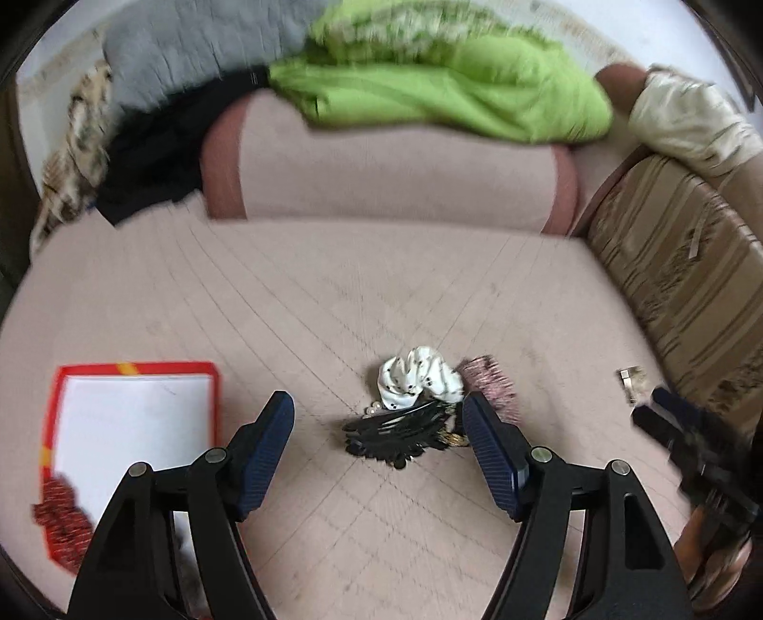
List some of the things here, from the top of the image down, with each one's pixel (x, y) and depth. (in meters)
1. white scrunchie: [401, 381], 0.278 m
2. black hair clip: [395, 438], 0.262 m

